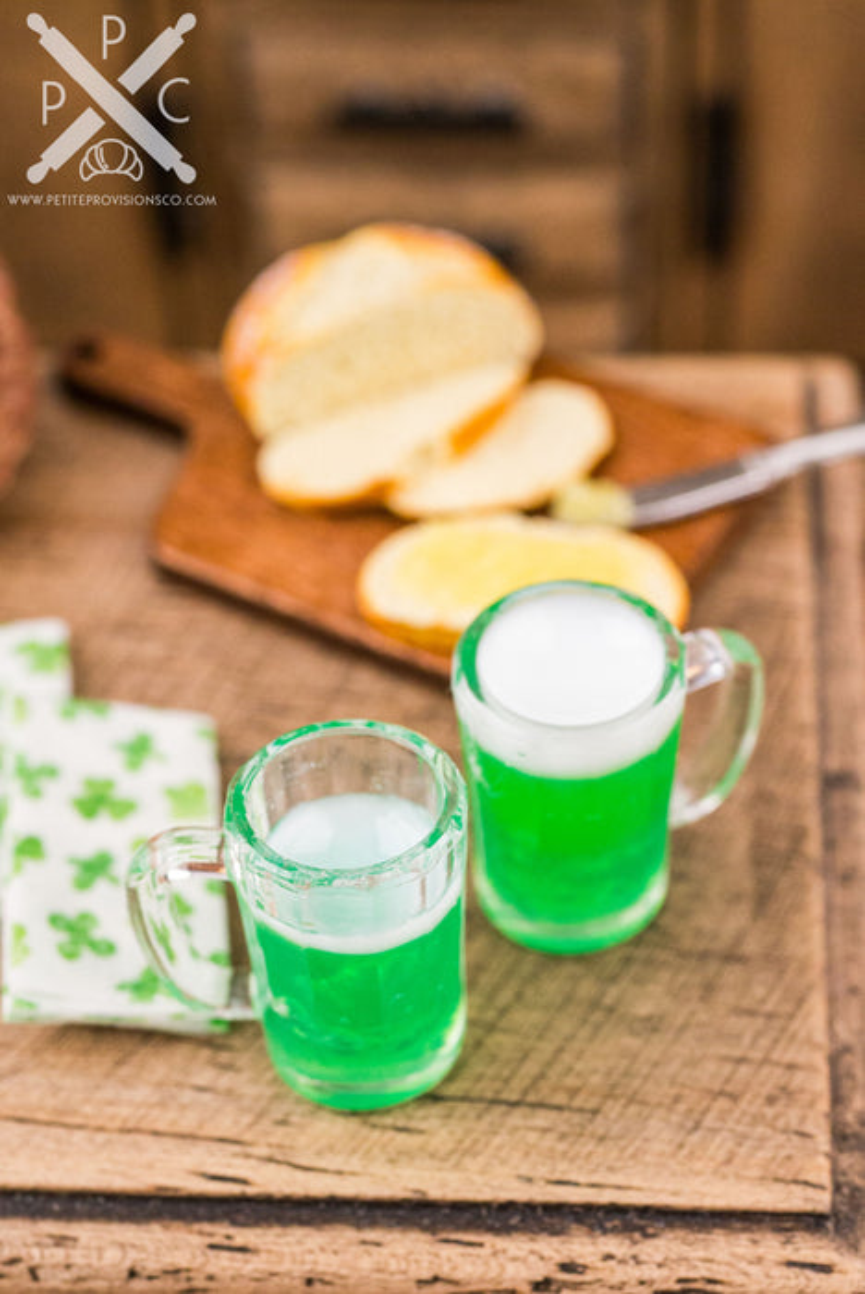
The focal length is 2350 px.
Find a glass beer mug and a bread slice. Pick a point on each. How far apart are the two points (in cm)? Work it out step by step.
Glass beer mug: at (331, 908), depth ≈ 8.1 cm
Bread slice: at (501, 564), depth ≈ 10.6 cm
Gap in the image plane ≈ 1.4 cm
Depth gap = 10.6 - 8.1 = 2.5 cm
Total distance = sqrt(gap in the image plane^2 + depth gap^2) = sqrt(1.4^2 + 2.5^2) = 2.9 cm
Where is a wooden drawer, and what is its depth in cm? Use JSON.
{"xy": [470, 204], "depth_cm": 17.7}
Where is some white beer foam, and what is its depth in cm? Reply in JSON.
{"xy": [570, 684], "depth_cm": 8.9}
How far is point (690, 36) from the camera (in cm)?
17.0
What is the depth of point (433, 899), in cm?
8.2
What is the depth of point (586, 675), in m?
0.089
